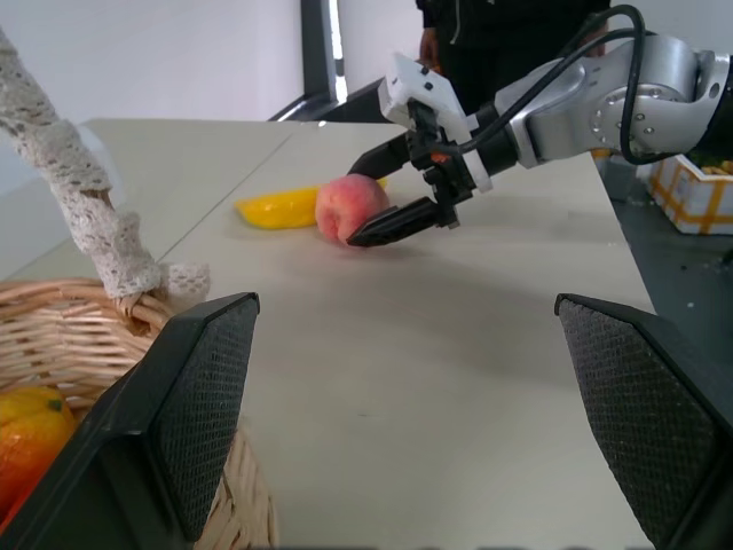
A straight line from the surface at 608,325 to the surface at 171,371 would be 2.9 in long.
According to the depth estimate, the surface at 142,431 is 2.2 in from the camera.
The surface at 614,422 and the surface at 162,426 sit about 2.9 in from each other.
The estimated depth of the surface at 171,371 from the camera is 2.6 in.
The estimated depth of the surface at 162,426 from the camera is 2.4 in.
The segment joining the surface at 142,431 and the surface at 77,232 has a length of 5.1 in.
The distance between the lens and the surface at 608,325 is 3.2 in.
